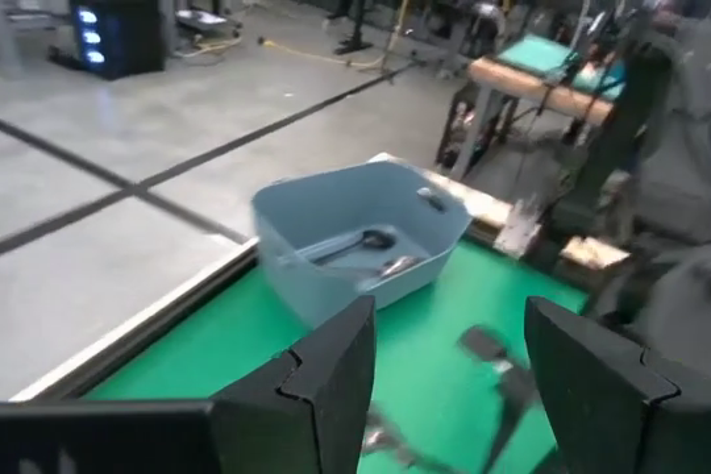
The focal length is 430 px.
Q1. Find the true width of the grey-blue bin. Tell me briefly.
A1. About 28.6 centimetres across.

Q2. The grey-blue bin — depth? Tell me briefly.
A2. The grey-blue bin sits about 65.2 centimetres away.

